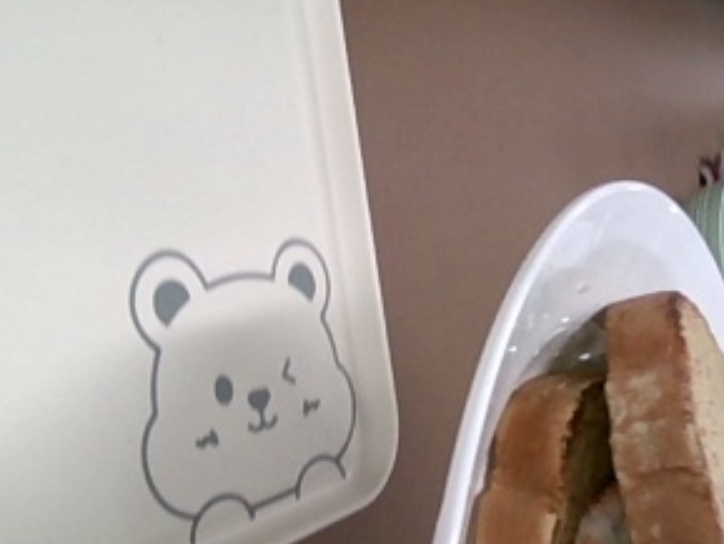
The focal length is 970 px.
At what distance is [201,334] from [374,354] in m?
0.093

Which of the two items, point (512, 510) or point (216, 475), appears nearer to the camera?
point (512, 510)

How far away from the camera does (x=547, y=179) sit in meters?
0.603

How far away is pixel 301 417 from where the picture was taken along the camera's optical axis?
0.386 m

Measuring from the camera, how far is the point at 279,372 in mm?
378

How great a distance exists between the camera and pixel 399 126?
18.52 inches

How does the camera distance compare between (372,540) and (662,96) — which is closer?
(372,540)

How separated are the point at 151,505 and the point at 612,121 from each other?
1.621 feet

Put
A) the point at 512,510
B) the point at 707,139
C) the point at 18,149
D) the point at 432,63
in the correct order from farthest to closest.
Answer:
the point at 707,139, the point at 432,63, the point at 18,149, the point at 512,510

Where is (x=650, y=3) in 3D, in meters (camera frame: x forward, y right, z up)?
(0.802, 0.241, 0.224)

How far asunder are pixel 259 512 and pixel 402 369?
11.4cm

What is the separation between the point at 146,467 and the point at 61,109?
0.377 ft

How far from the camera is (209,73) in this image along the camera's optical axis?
0.367 metres

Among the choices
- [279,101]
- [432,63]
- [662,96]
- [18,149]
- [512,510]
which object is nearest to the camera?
[512,510]

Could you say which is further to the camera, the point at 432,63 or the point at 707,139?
the point at 707,139

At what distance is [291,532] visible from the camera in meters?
0.372

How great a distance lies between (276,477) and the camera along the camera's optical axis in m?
0.370

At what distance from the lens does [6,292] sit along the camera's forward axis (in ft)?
0.955

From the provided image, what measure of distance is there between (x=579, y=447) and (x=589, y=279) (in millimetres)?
43

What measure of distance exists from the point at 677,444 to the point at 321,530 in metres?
0.224

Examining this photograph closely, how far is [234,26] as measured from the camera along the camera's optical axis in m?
0.381

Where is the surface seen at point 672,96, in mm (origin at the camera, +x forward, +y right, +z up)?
(832, 271, 154)

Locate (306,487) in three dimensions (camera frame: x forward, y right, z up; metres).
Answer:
(0.382, -0.021, -0.085)
